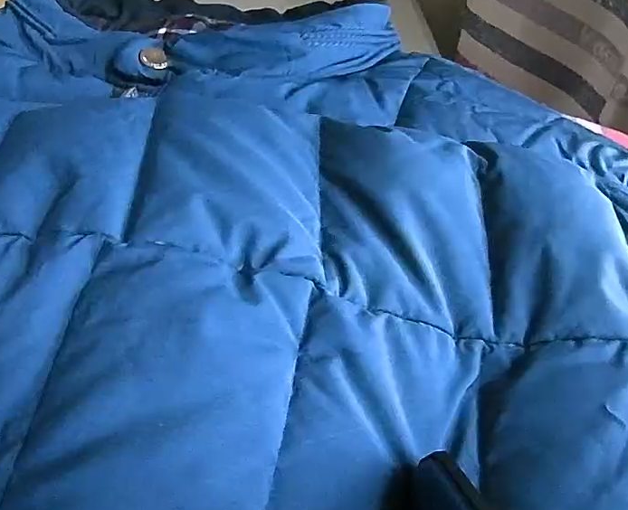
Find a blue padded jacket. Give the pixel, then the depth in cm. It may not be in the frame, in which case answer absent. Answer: (178, 290), 12.7 centimeters
